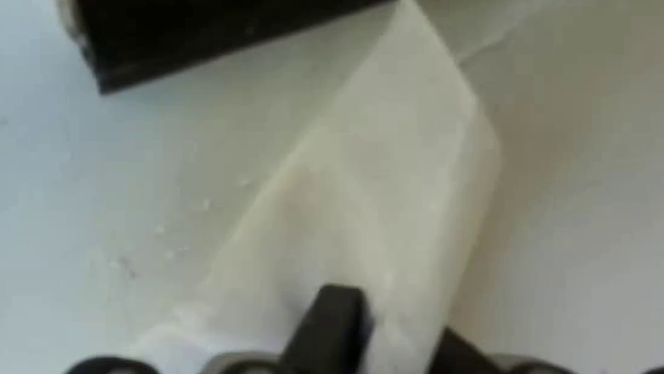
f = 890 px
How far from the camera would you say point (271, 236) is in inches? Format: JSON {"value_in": 6.4}
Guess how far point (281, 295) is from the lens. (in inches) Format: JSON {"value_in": 6.4}
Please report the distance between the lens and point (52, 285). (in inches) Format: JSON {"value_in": 5.9}
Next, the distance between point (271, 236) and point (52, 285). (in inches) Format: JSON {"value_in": 1.6}
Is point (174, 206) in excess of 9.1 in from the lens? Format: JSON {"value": false}
